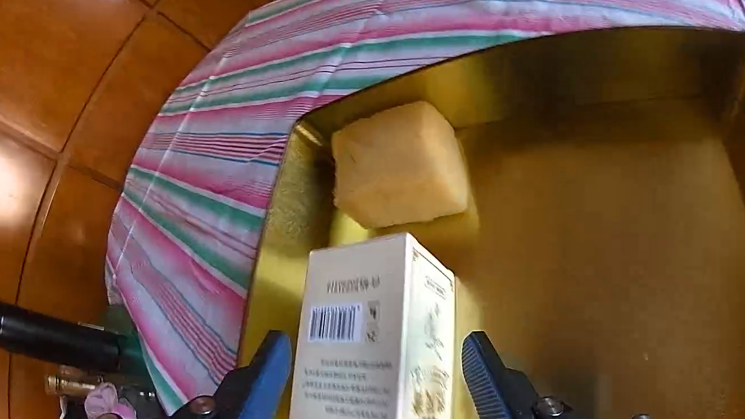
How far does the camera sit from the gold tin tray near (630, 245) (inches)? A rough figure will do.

5 in, roughly.

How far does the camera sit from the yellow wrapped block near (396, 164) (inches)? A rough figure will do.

6 in, roughly.

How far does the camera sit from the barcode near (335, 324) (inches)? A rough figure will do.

5 in, roughly.

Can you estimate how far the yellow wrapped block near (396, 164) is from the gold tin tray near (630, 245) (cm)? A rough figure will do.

About 12 cm.

